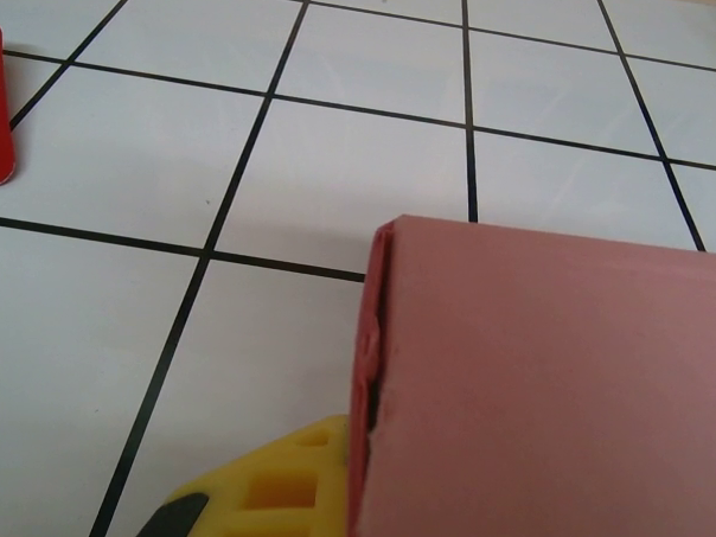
<question>Depth reading at the spot at pixel <538, 277>? Reply in plain English.</question>
<answer>In camera coordinates, the spot at pixel <538, 277> has a depth of 8 cm.</answer>
<question>Please tell me the depth of the spot at pixel <37, 270> as seen from the camera. Reply in plain English.</question>
<answer>In camera coordinates, the spot at pixel <37, 270> has a depth of 16 cm.</answer>
<question>Say the depth of the spot at pixel <203, 416>. Reply in plain English.</question>
<answer>Along the camera's viewing axis, the spot at pixel <203, 416> is 14 cm out.</answer>
<question>Can you tell me which is farther away, the spot at pixel <498, 142> or the spot at pixel <352, 210>? Reply in plain English.</question>
<answer>Of the spot at pixel <498, 142> and the spot at pixel <352, 210>, the more distant from the viewpoint is the spot at pixel <498, 142>.</answer>
<question>Estimate depth: the spot at pixel <251, 241>. Reply in plain English.</question>
<answer>From where the picture was taken, the spot at pixel <251, 241> is about 18 cm away.</answer>
<question>I want to know how far the spot at pixel <112, 75> is from the camera. Reply in plain English.</question>
<answer>Along the camera's viewing axis, the spot at pixel <112, 75> is 23 cm out.</answer>
